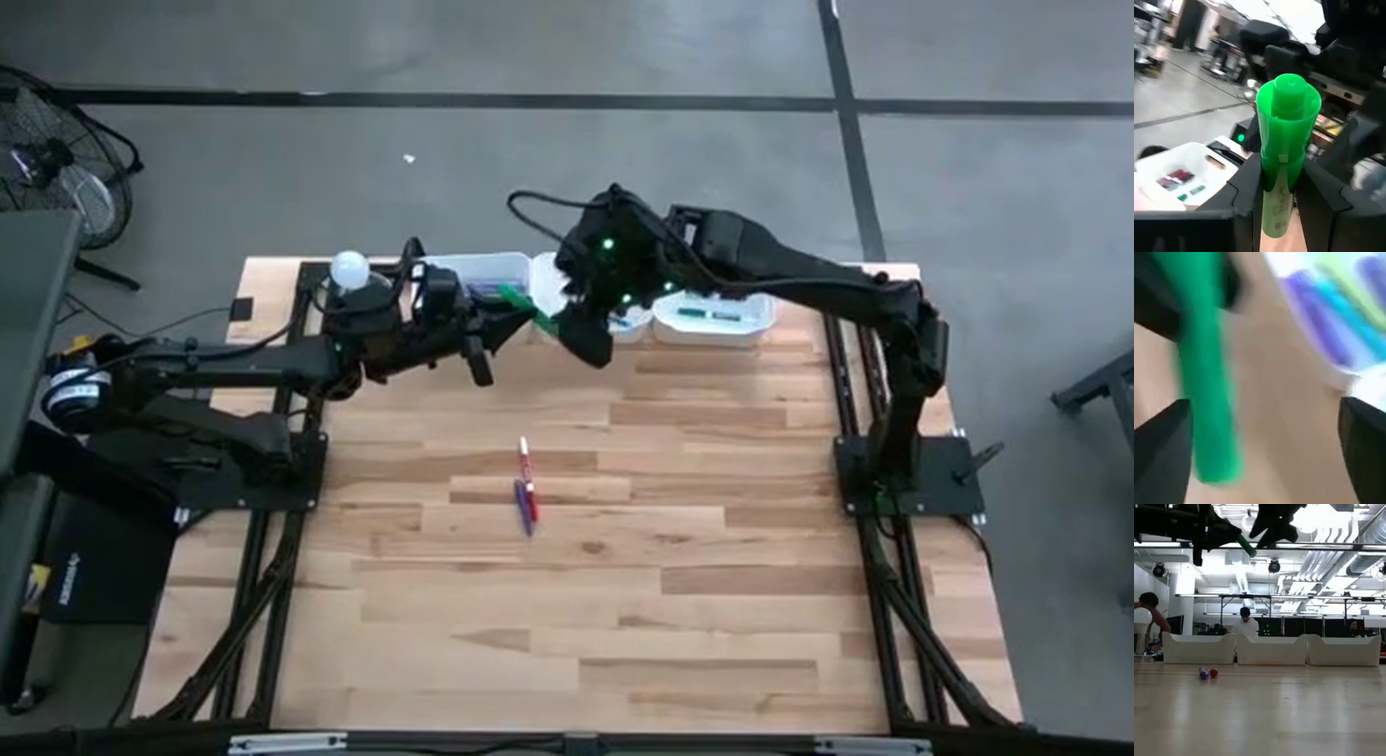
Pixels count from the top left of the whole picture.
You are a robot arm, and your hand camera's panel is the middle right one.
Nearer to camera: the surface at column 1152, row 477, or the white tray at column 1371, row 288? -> The surface at column 1152, row 477
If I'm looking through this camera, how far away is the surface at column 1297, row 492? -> Approximately 37.6 cm
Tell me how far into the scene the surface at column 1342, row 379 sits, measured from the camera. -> Approximately 35.4 cm
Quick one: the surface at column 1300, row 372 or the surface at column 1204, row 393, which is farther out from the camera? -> The surface at column 1300, row 372
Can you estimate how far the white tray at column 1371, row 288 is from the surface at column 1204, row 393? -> Approximately 36.3 cm
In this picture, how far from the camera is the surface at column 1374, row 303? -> Approximately 42.1 cm
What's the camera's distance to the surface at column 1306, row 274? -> Approximately 44.0 cm
